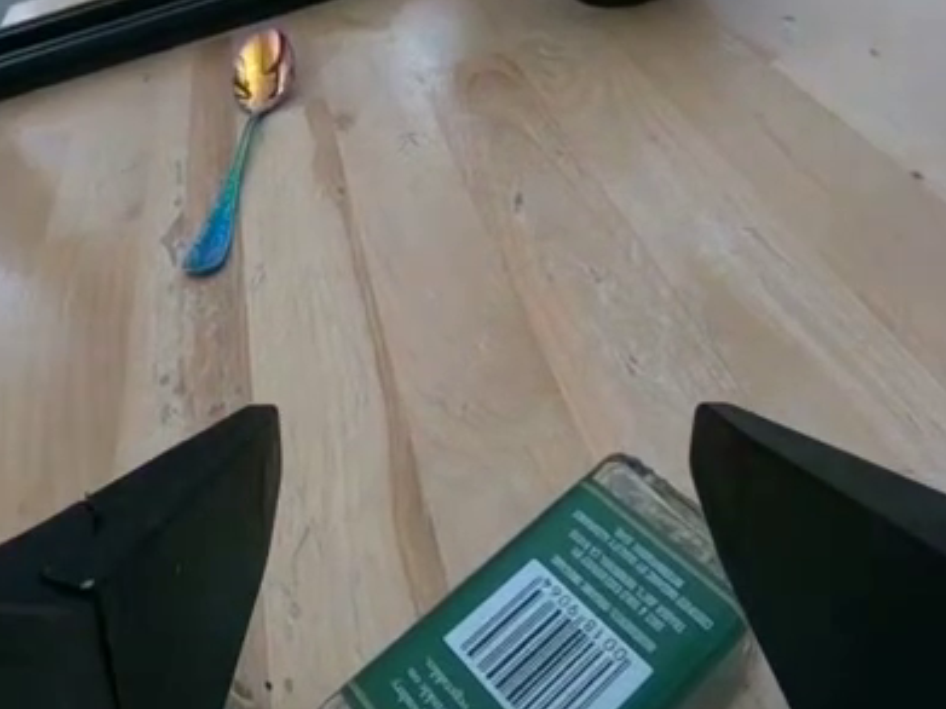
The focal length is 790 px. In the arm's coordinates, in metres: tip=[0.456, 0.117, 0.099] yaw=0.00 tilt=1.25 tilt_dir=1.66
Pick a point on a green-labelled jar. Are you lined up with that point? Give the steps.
Green-labelled jar: at (562, 623)
Spot straight below the gripper: (540, 613)
Offset right in the image: about 0.004 m
Offset up in the image: about -0.002 m
Image right, in the arm's axes = (cos(yaw), sin(yaw)) = (cos(0.00), sin(0.00)) = (1.000, 0.000)
Image up, in the arm's axes = (-sin(yaw), cos(yaw)) = (0.000, 1.000)
Move = offset right * image right + offset up * image up = 0.004 * (1.000, 0.000) + (-0.002) * (0.000, 1.000) = (0.004, -0.002) m
Target = tip + move = (0.456, 0.117) + (0.004, -0.002) = (0.460, 0.115) m
Length of the move = sqrt(0.004^2 + (-0.002)^2) = 0.004 m
Lined up (within 0.02 m)? 0.004 < 0.02, so yes
